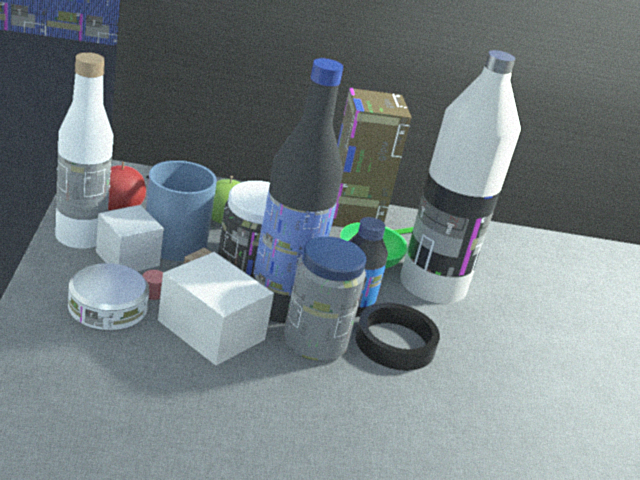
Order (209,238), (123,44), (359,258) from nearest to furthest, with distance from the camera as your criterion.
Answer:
(359,258), (209,238), (123,44)

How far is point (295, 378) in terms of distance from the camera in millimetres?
956

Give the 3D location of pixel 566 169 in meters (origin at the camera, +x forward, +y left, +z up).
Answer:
(1.674, -0.457, 0.131)

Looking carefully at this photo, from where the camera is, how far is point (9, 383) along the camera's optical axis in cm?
87.3

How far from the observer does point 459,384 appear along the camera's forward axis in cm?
99.8

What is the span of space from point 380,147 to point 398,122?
0.041 m

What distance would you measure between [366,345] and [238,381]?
15.6cm

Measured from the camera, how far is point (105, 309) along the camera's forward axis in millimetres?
946

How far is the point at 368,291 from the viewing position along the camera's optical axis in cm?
105.3

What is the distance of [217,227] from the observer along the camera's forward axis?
1.183 meters

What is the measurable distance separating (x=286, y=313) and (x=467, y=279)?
24.6cm

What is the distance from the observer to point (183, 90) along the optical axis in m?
1.594

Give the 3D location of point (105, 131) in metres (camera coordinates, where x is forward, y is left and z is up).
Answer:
(1.027, 0.244, 0.123)

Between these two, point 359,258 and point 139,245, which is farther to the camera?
point 139,245

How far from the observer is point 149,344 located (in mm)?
960

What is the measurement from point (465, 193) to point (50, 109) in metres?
2.083

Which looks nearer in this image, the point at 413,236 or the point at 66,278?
the point at 66,278
